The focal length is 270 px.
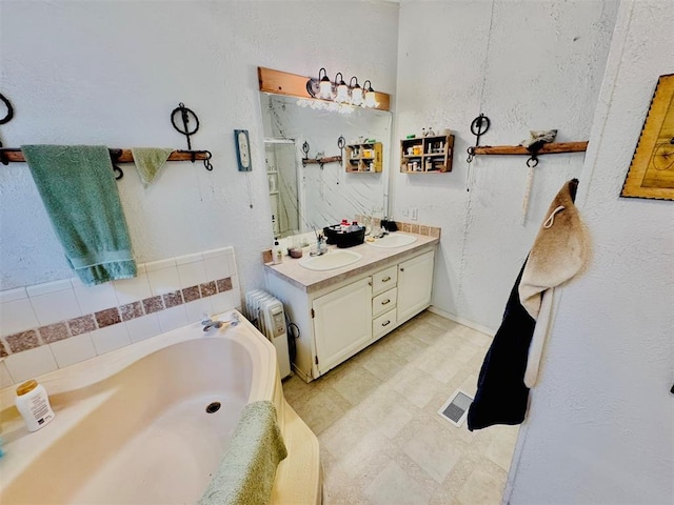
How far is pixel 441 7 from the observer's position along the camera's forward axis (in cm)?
209

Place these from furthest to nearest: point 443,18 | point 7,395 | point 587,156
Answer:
point 443,18 > point 7,395 > point 587,156

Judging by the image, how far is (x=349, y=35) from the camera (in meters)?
2.12

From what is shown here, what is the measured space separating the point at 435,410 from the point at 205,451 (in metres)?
1.37

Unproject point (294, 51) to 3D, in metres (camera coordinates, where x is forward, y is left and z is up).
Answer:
(1.87, 0.30, 1.42)

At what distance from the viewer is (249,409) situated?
113 cm

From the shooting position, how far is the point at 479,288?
2373 millimetres

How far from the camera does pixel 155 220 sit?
5.07 ft

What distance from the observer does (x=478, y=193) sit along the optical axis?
218 cm

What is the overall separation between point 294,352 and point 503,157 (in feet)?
7.11

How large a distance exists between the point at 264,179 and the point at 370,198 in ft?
3.87

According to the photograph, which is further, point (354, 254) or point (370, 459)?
point (354, 254)

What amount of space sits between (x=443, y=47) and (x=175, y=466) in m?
3.32

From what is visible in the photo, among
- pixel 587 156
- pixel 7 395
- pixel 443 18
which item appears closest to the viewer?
pixel 587 156

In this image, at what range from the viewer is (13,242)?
1.22 m

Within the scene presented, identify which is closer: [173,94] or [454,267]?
[173,94]

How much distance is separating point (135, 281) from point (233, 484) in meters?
1.21

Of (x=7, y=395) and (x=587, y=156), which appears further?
(x=7, y=395)

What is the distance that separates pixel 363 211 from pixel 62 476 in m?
2.55

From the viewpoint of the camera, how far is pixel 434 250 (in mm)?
2578

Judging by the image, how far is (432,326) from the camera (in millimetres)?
2570

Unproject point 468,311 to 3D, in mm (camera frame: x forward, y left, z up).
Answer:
(2506, -1237, -561)

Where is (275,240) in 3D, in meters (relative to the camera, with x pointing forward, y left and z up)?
(2.05, 0.48, 0.09)
